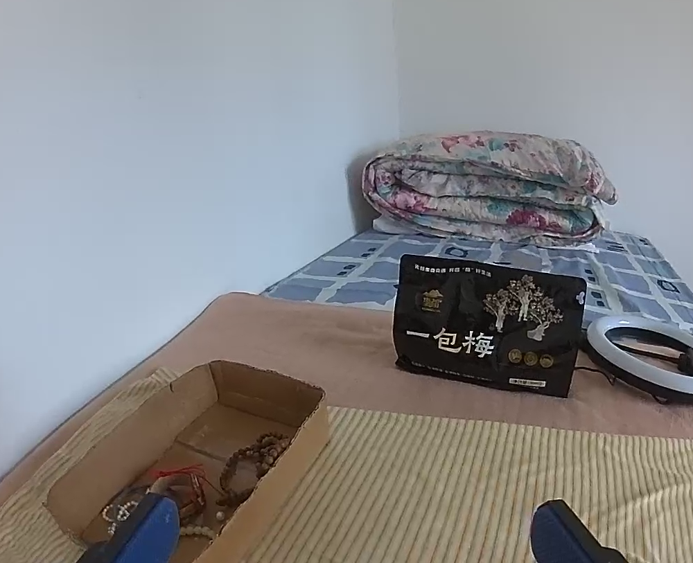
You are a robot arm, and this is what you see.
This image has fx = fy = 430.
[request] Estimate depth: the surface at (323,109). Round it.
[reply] About 1.11 metres.
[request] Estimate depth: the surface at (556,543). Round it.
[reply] About 0.08 metres.
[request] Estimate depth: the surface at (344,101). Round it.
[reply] About 1.22 metres.
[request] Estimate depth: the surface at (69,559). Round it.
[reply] About 0.27 metres.
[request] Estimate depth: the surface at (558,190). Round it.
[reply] About 1.08 metres.
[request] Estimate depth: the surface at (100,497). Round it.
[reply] About 0.32 metres.
